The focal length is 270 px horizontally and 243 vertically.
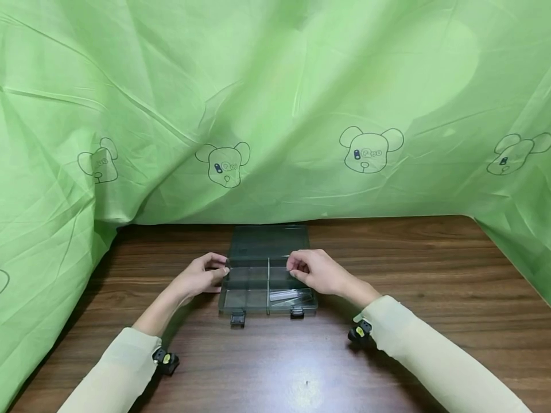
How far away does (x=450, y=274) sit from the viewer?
0.604m

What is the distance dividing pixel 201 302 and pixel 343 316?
297 millimetres

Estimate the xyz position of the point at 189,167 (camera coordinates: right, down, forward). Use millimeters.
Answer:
(-183, -93, 572)

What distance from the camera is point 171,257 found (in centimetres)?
67.2

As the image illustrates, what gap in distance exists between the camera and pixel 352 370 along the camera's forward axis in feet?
1.523

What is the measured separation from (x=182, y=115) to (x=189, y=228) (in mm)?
387

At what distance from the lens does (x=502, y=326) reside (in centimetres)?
51.4

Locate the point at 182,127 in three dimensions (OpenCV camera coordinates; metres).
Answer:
(-0.161, -0.152, 0.466)

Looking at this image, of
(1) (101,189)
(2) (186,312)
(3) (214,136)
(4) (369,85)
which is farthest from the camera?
(1) (101,189)

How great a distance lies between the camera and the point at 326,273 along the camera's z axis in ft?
1.584

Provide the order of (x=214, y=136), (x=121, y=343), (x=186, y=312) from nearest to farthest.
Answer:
(x=121, y=343) → (x=214, y=136) → (x=186, y=312)

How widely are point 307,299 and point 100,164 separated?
0.546 m

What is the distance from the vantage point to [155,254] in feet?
2.227

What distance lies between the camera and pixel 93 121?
1.706 ft

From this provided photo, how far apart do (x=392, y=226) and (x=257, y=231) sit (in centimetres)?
37.4

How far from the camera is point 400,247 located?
2.193 ft

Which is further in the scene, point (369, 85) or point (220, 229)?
point (220, 229)

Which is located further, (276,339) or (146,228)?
(146,228)

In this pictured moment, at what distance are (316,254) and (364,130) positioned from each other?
28.1 cm

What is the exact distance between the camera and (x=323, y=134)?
519 mm

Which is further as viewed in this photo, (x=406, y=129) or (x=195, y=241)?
(x=195, y=241)

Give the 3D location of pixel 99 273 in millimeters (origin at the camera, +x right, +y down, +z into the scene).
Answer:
(-423, 178, 644)

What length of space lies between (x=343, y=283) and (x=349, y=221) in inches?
13.25
